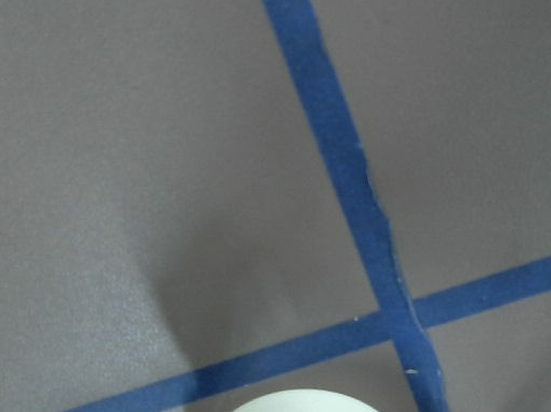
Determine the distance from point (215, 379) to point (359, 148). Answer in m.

0.086 metres

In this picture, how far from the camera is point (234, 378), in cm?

Close to 15.9 centimetres.

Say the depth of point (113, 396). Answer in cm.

Roughly 16.4 centimetres from the viewpoint.

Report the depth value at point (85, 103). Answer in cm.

Roughly 13.4 centimetres.

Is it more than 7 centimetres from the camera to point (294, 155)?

yes

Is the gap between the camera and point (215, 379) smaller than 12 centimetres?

no

